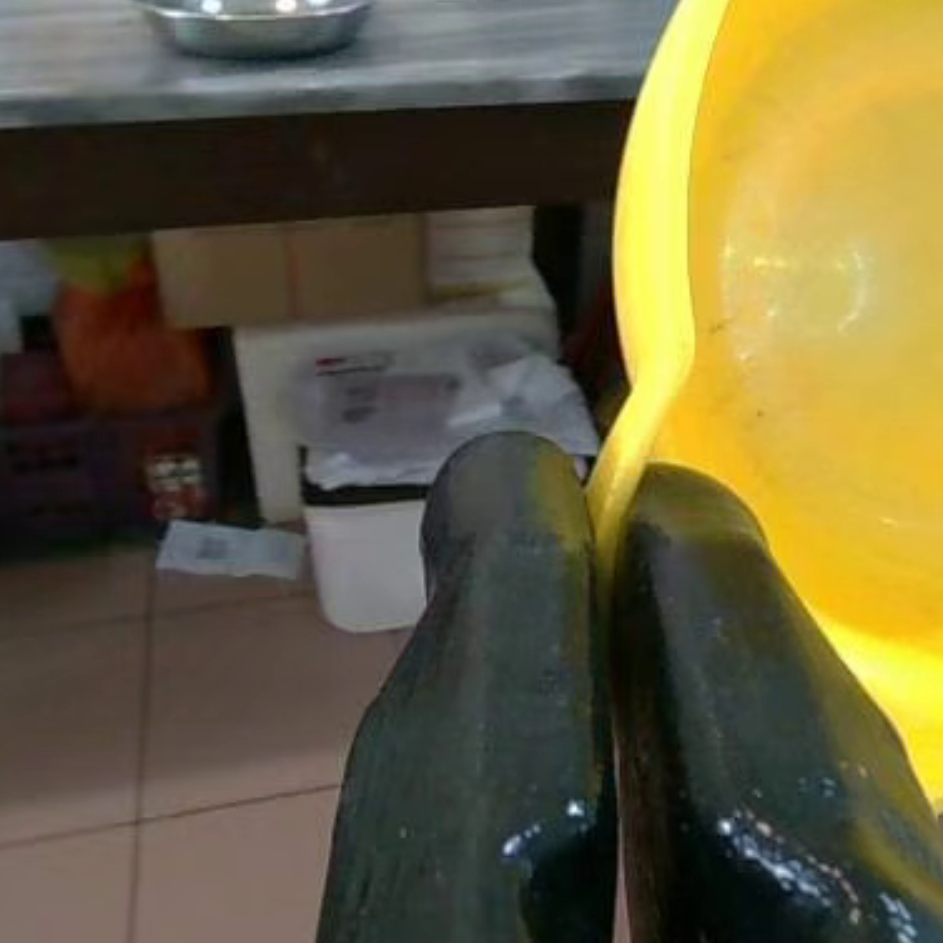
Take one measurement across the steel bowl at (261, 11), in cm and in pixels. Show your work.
True size ≈ 13.1 cm
Opposite edges: (144, 11), (367, 11)
Size in pixels = 367 - 144 = 223 px
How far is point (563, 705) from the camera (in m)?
0.062
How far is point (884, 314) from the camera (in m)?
0.147
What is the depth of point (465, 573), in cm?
7.3
